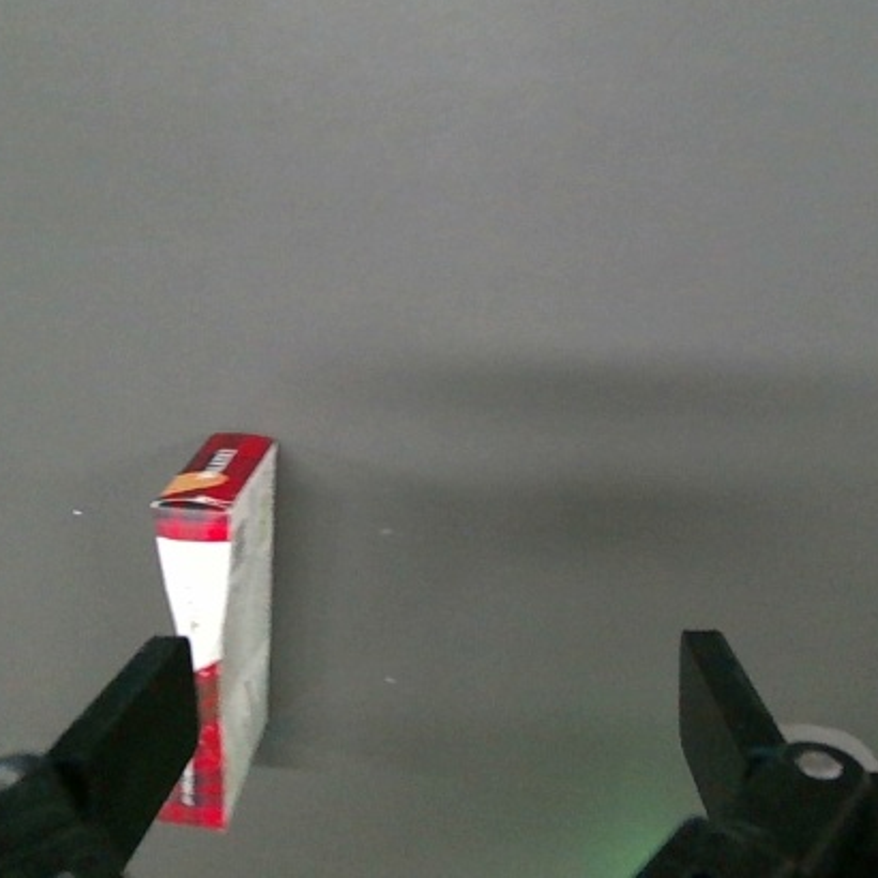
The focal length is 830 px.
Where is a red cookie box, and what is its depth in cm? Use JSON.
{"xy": [217, 626], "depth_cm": 44.9}
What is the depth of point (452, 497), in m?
0.534
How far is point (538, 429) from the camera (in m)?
0.519
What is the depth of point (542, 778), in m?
0.594
